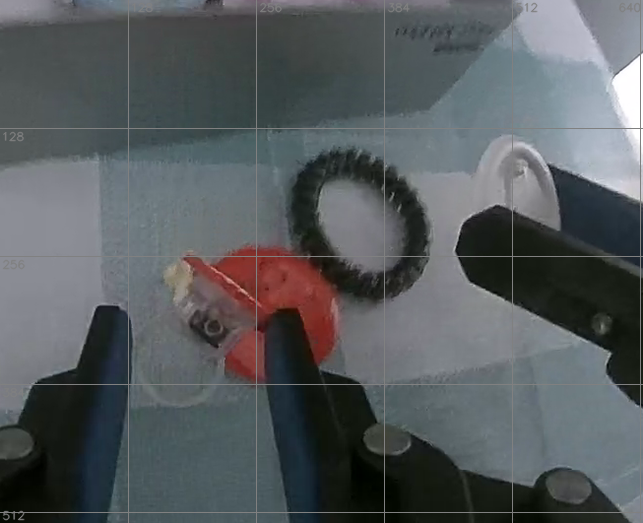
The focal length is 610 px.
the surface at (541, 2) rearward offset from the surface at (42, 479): 0.248 m.
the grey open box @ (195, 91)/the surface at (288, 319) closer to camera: The surface at (288, 319).
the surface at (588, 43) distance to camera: 0.322 m.
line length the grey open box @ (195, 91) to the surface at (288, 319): 0.080 m.
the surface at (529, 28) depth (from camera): 0.300 m.
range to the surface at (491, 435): 0.199 m.
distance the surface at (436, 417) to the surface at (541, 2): 0.250 m.
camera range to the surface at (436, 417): 0.192 m.
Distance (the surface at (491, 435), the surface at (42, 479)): 0.164 m.
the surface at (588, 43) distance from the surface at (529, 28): 0.052 m.
